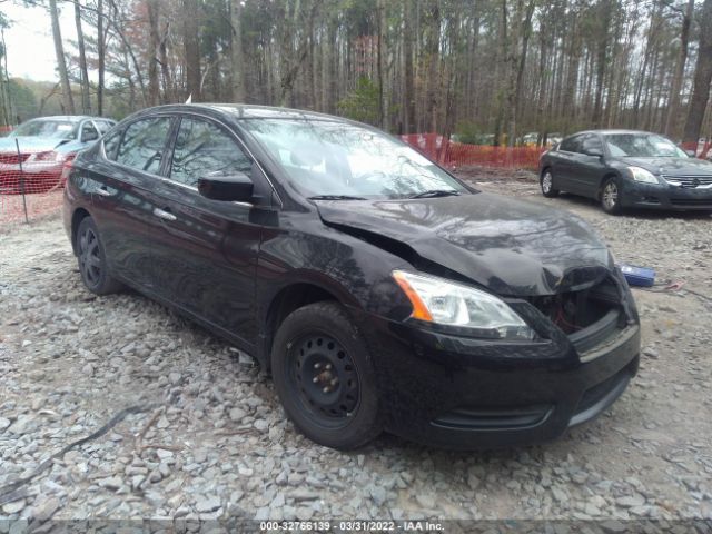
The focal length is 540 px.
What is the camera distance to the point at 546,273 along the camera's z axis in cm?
240

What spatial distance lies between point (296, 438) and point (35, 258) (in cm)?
477

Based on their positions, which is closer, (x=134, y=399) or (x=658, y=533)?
(x=658, y=533)

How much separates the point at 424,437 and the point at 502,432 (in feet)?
1.07

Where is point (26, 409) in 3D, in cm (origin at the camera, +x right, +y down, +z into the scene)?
(-184, 80, 300)

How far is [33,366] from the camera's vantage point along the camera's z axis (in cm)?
350

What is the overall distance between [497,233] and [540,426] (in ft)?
3.02

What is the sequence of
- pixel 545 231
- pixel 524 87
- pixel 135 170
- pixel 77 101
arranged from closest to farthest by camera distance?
pixel 545 231
pixel 135 170
pixel 524 87
pixel 77 101

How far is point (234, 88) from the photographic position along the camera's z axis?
1541cm

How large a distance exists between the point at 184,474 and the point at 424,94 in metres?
30.2

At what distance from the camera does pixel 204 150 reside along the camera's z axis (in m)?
3.48

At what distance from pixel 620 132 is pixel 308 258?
989 cm

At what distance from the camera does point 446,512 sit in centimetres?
227

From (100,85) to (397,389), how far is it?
1328 inches

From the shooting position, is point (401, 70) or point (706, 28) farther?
point (401, 70)

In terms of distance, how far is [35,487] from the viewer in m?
2.38

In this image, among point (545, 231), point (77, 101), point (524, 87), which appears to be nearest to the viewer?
point (545, 231)

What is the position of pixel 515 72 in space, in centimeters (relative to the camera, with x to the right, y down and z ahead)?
(556, -676, 1875)

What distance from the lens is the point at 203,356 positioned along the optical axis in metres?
3.63

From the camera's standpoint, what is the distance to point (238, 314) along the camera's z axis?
3088 mm

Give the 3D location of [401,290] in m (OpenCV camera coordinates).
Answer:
(0.19, 0.10, 2.28)

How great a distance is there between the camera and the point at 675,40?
3391 centimetres

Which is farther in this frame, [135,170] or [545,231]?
[135,170]
